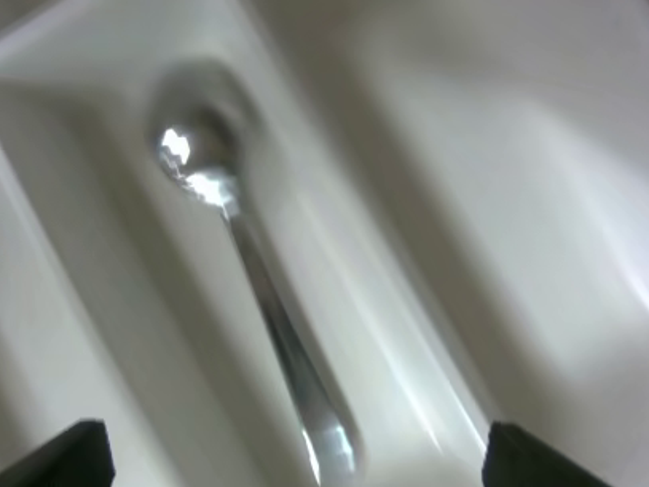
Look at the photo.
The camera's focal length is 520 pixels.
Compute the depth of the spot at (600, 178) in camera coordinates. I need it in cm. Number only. 21
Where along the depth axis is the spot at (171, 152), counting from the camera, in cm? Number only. 22
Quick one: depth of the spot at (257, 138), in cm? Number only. 22
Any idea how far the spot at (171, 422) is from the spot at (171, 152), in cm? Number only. 11
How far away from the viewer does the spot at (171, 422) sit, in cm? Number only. 19
